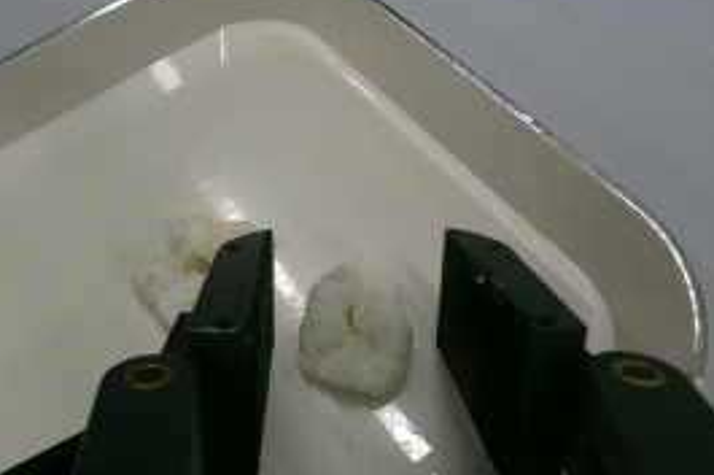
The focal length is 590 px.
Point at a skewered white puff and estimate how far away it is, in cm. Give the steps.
Position in the image: (354, 333)
Opposite edges: (345, 386), (371, 281)
Apparent span = √((371 − 345)² + (386 − 281)²) = 108 px
True span ≈ 2.1 cm
Depth = focal length × true span ÷ apparent span = 590 × 2.1 ÷ 108 = 11.5 cm
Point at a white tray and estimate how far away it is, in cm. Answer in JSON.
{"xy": [243, 98], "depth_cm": 15.3}
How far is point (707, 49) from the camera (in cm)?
14.9
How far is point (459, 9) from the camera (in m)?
0.17
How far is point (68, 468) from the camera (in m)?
0.06
